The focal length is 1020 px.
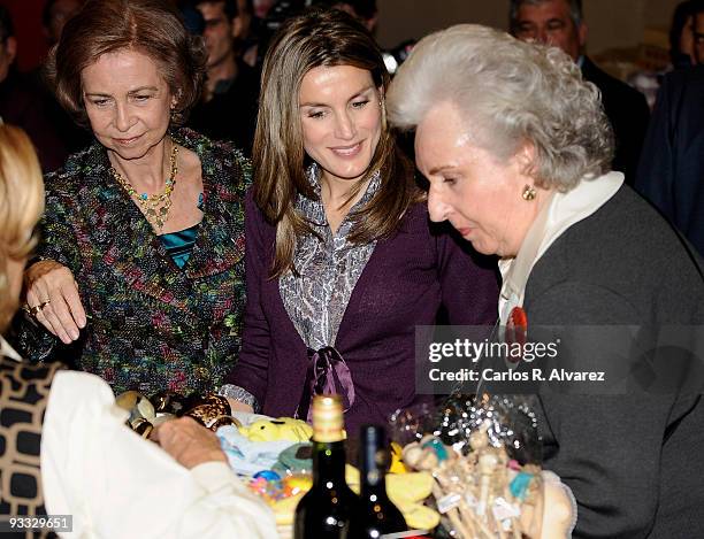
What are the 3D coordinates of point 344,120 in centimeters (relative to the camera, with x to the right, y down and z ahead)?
(-2, -36, 248)

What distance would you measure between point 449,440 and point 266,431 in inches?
14.9

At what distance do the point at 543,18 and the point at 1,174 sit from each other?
3934 millimetres

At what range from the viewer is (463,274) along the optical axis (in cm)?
256

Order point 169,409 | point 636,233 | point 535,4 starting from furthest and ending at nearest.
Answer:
1. point 535,4
2. point 169,409
3. point 636,233

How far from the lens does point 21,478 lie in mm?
1429

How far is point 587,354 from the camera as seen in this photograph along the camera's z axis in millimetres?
1669

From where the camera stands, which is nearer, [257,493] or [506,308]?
[257,493]

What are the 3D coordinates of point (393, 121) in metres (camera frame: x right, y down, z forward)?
(0.08, -0.29, 2.03)

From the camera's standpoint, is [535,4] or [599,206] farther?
[535,4]

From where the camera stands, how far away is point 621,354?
1671mm

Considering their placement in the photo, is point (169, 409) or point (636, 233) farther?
point (169, 409)

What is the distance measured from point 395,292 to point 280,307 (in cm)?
30

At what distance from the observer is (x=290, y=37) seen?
2.52 meters

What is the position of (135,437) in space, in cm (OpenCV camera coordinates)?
(-31, 24, 148)

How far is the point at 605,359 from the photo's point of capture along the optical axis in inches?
65.5

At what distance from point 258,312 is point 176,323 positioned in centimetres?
23

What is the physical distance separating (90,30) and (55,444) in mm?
1605

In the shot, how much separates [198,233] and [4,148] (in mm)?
1361

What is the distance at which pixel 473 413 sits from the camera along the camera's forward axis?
1.75m

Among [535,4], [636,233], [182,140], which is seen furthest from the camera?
[535,4]

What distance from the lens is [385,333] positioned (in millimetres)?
2551

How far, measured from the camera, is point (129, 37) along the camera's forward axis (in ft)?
9.02
